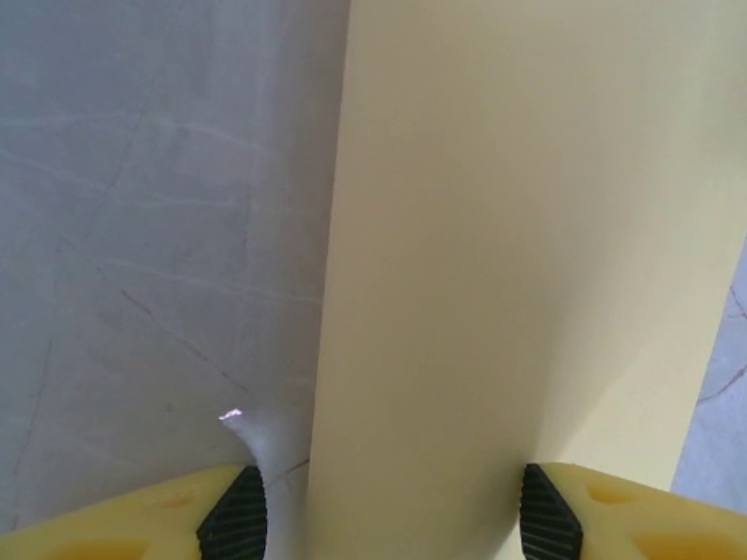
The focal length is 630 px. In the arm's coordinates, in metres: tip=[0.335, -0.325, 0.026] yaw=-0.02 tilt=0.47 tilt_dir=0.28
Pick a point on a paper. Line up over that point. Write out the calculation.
Paper: pixel (570, 191)
Going straight down, the gripper lands at: (374, 473)
Offset right in the image ≈ 0.032 m
Offset up in the image ≈ 0.042 m
Image right, in the arm's axes = (cos(yaw), sin(yaw)) = (cos(-0.02), sin(-0.02)) = (1.000, -0.020)
Image up, in the arm's axes = (-sin(yaw), cos(yaw)) = (0.020, 1.000)
Move = offset right * image right + offset up * image up = 0.032 * (1.000, -0.020) + 0.042 * (0.020, 1.000) = (0.033, 0.041) m
New position = tip + move = (0.335, -0.325) + (0.033, 0.041) = (0.368, -0.284) m
Length of the move = sqrt(0.033^2 + 0.041^2) = 0.053 m
Already lined up (within 0.02 m)? 0.053 >= 0.02, so no
